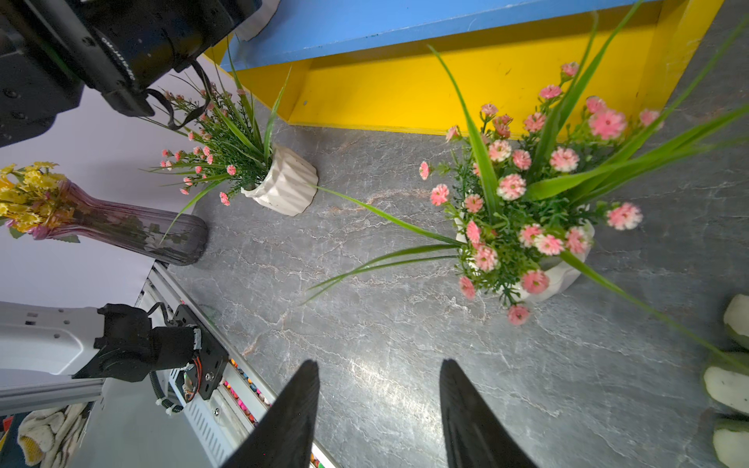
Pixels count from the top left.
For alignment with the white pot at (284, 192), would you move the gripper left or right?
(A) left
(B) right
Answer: A
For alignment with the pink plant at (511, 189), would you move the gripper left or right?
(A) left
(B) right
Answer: B
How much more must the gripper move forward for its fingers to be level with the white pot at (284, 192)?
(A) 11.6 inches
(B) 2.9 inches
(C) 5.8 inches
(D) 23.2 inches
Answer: A
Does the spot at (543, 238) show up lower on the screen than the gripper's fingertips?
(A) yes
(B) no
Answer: B
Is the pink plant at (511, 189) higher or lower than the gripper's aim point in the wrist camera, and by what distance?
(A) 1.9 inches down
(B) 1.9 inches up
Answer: B
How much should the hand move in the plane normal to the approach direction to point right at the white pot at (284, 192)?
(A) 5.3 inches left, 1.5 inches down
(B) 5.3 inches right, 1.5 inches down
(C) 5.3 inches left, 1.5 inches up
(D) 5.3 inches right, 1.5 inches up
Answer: A
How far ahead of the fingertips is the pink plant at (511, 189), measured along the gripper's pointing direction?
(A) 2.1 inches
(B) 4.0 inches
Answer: A
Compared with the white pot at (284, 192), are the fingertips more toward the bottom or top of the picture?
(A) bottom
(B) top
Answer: A
